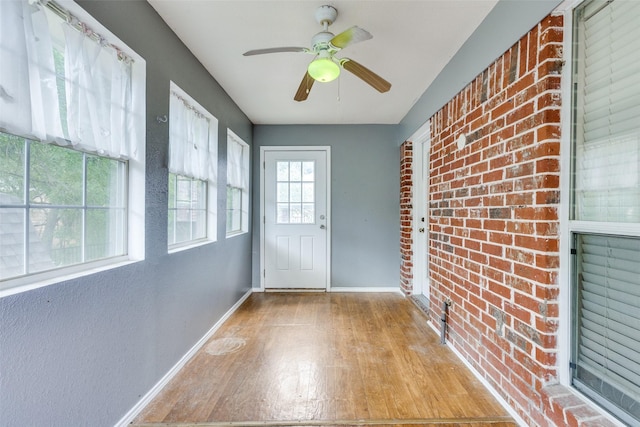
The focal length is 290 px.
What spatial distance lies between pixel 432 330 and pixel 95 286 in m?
2.58

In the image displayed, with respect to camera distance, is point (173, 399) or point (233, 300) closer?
point (173, 399)

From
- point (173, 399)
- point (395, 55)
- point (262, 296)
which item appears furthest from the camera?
point (262, 296)

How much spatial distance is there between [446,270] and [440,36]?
1766mm

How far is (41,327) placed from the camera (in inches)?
43.0

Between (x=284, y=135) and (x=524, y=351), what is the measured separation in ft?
11.4

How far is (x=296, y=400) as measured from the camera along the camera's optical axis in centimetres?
171

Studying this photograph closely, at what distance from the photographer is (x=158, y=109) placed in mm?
1821

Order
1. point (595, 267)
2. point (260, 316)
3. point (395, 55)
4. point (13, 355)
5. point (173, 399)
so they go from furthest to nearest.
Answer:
point (260, 316) → point (395, 55) → point (173, 399) → point (595, 267) → point (13, 355)

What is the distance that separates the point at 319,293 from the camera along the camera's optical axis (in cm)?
394

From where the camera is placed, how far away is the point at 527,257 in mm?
1454

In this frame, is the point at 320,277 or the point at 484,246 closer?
the point at 484,246

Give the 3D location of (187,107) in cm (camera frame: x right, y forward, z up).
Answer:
(-105, 231, 84)

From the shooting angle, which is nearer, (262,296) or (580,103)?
(580,103)

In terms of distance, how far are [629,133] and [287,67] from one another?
2.15 meters

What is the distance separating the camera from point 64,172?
1291 mm

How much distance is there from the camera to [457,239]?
223 centimetres

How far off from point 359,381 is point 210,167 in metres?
2.12

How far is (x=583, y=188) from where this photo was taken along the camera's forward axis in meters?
1.28

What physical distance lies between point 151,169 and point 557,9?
2240 mm

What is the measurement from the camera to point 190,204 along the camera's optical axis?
2.45m

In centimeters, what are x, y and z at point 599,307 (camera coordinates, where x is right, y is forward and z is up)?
(119, 123, -40)

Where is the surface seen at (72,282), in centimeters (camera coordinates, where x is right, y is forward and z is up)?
(-104, 122, -29)
